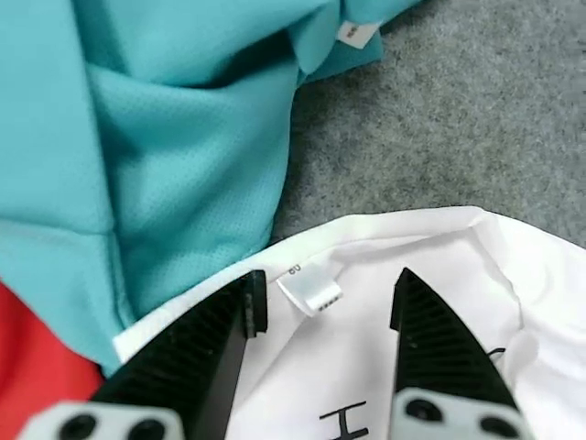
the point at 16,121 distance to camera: 9.0 centimetres
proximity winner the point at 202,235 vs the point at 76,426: the point at 76,426
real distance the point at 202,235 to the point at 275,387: 6.3 centimetres
